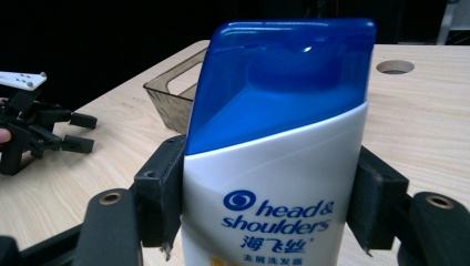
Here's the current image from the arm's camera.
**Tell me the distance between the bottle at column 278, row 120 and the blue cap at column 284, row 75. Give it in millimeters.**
They're about 12 millimeters apart.

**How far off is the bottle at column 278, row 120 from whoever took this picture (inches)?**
Maybe 2.6 inches.

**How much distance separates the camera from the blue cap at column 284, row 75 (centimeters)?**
Looks like 6.3 centimeters.

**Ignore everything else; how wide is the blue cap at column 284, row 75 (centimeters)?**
I'd say 2.8 centimeters.

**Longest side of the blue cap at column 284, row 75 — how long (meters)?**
About 0.046 meters.

